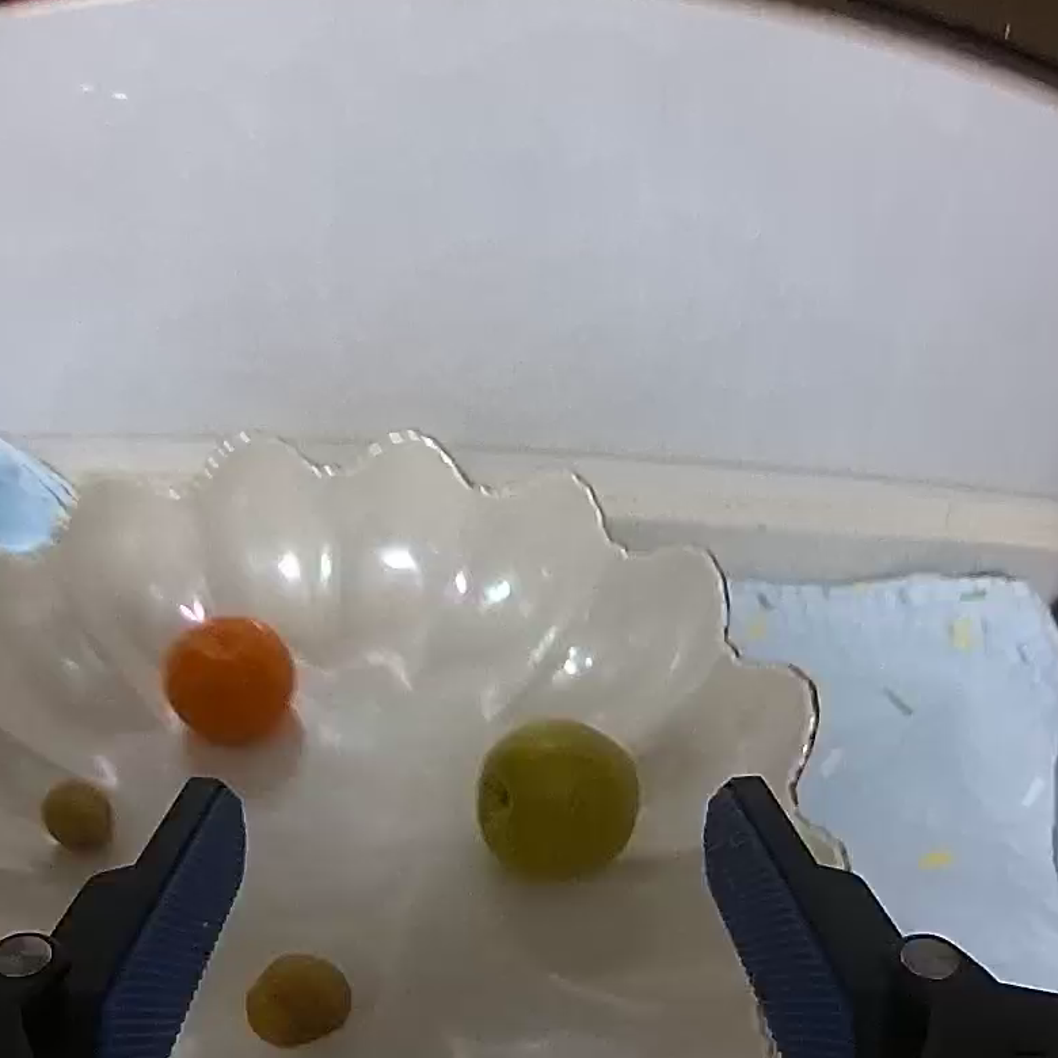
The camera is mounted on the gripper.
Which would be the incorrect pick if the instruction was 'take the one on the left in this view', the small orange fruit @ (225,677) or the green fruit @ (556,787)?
the green fruit
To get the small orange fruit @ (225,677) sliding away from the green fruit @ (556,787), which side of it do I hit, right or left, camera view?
right
